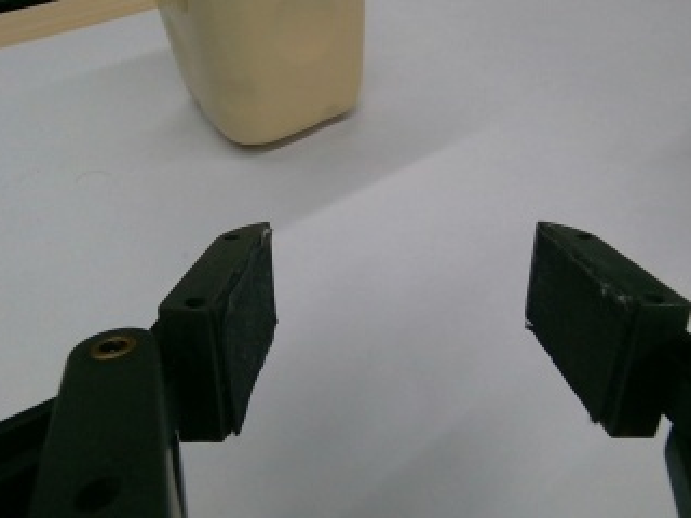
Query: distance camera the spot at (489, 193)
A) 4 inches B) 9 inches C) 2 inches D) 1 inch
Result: B
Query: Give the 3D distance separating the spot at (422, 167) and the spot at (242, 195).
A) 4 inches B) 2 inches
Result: A
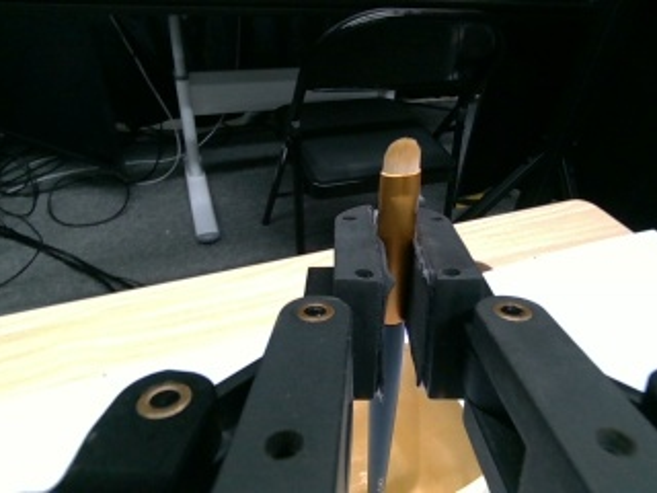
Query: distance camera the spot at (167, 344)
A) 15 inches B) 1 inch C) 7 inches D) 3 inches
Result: A
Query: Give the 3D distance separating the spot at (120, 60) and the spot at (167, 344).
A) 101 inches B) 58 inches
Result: B
